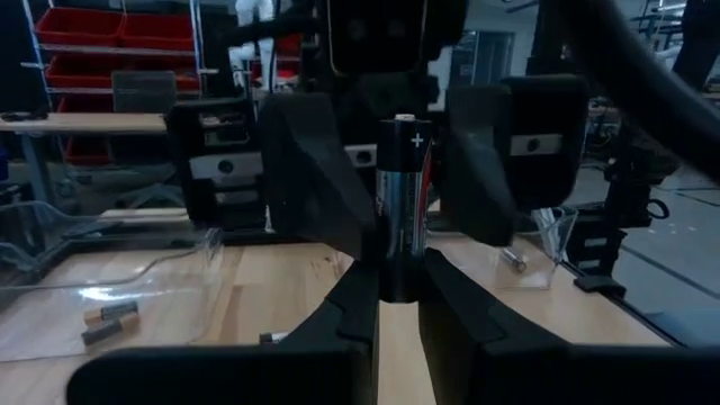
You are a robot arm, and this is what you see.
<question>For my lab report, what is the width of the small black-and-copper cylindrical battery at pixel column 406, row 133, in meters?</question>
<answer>The physical width of the small black-and-copper cylindrical battery at pixel column 406, row 133 comes out to 0.014m.</answer>
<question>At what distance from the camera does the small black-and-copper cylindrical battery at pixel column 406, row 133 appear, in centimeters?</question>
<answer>The camera is separated from the small black-and-copper cylindrical battery at pixel column 406, row 133 by 9.0cm.</answer>
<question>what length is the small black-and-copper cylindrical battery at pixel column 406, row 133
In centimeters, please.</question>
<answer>The maximum extent of the small black-and-copper cylindrical battery at pixel column 406, row 133 is roughly 4.9cm.</answer>
